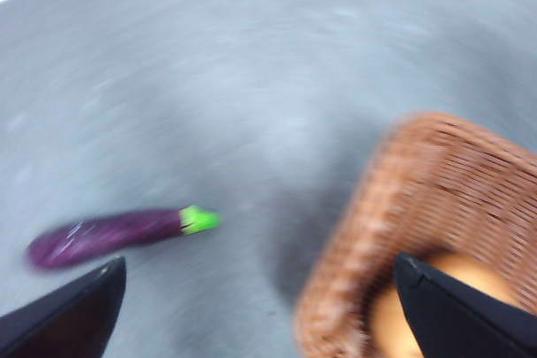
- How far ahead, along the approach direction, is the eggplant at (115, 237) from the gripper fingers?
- approximately 0.211 metres
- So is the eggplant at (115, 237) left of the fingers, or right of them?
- left
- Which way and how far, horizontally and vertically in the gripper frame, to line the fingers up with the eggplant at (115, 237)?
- left: 0.133 metres, down: 0.099 metres
